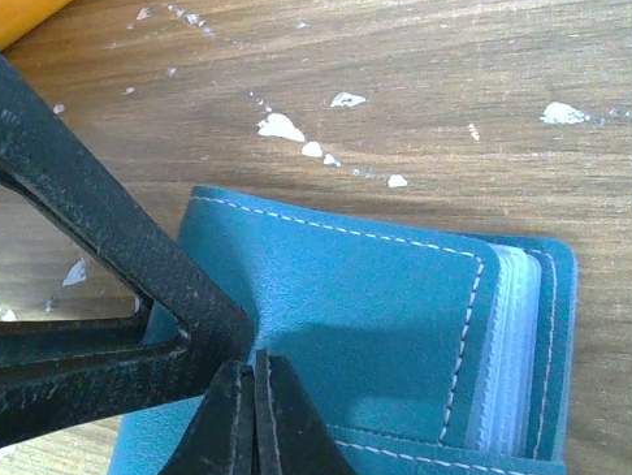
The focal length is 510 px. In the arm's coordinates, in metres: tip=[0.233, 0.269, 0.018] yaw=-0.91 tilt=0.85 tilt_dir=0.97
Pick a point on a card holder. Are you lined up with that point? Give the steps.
Card holder: pixel (355, 294)
Spot straight below the gripper: (285, 393)
Error right in the image ≈ 0.020 m
Error up in the image ≈ 0.017 m
Image right, in the arm's axes = (cos(yaw), sin(yaw)) = (cos(-0.91), sin(-0.91)) = (0.614, -0.790)
Image up, in the arm's axes = (-sin(yaw), cos(yaw)) = (0.790, 0.614)
Move = error right · image right + error up · image up = 0.020 · (0.614, -0.790) + 0.017 · (0.790, 0.614) = (0.026, -0.005) m
New position = tip + move = (0.233, 0.269) + (0.026, -0.005) = (0.259, 0.264) m
Length of the move = √(0.026² + (-0.005)²) = 0.026 m
Lined up (within 0.02 m)? 0.026 ≥ 0.02, so no
